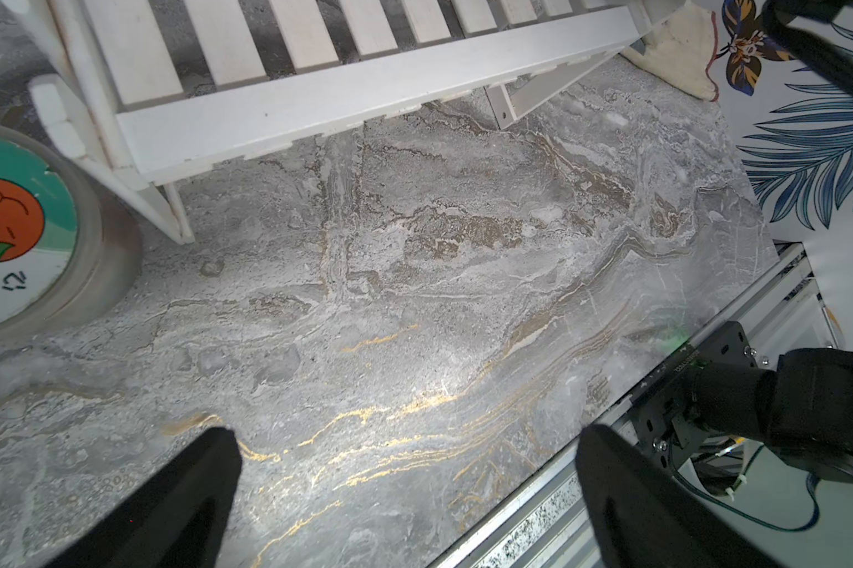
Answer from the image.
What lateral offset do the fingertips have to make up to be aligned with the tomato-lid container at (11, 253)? left: 15.8 centimetres
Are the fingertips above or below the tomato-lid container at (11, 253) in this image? below
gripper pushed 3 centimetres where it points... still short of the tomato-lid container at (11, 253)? yes
